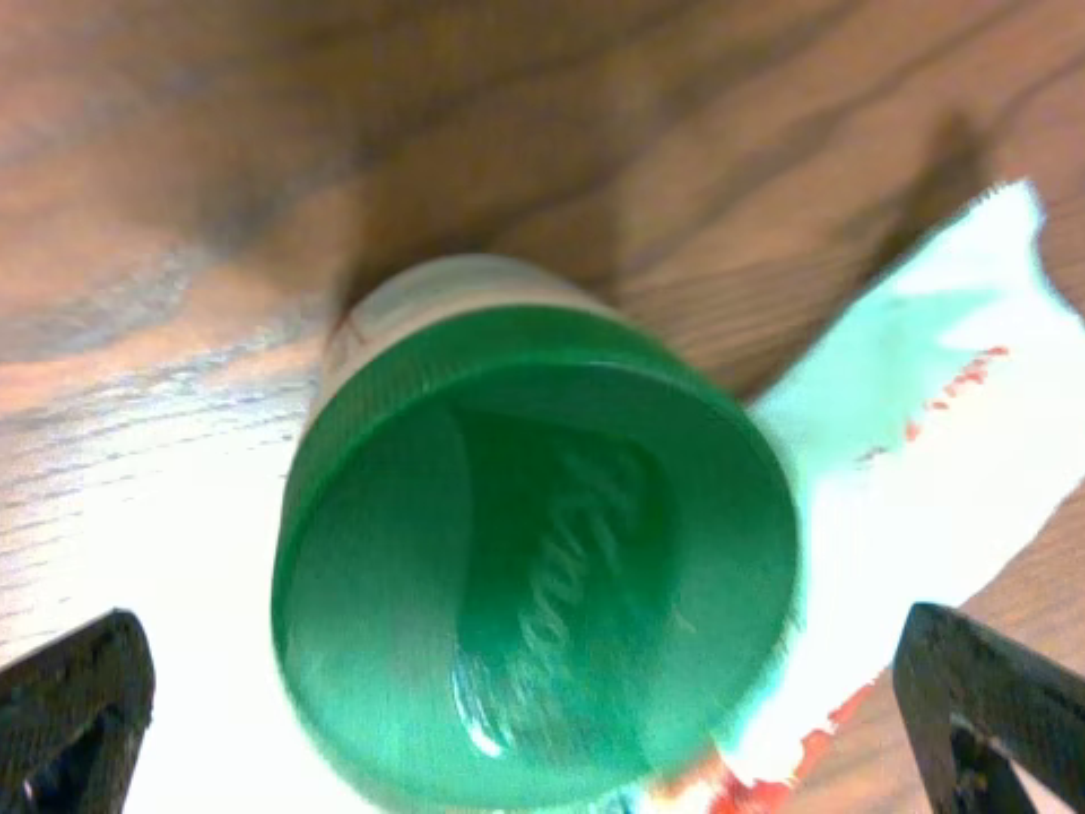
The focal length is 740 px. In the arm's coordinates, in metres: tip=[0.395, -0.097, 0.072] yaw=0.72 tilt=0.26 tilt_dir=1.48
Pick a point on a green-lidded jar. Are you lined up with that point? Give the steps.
Green-lidded jar: at (534, 584)
Going straight down, the gripper lands at: (509, 672)
Error right in the image ~ 0.002 m
Error up in the image ~ 0.016 m
Image right, in the arm's axes = (cos(yaw), sin(yaw)) = (cos(0.72), sin(0.72)) = (0.752, 0.659)
Image up, in the arm's axes = (-sin(yaw), cos(yaw)) = (-0.659, 0.752)
Move = error right * image right + error up * image up = 0.002 * (0.752, 0.659) + 0.016 * (-0.659, 0.752) = (-0.009, 0.013) m
Target = tip + move = (0.395, -0.097) + (-0.009, 0.013) = (0.386, -0.084) m
Distance to move = sqrt((-0.009)**2 + 0.013**2) = 0.016 m
Lined up (within 0.02 m)? 0.016 < 0.02, so yes
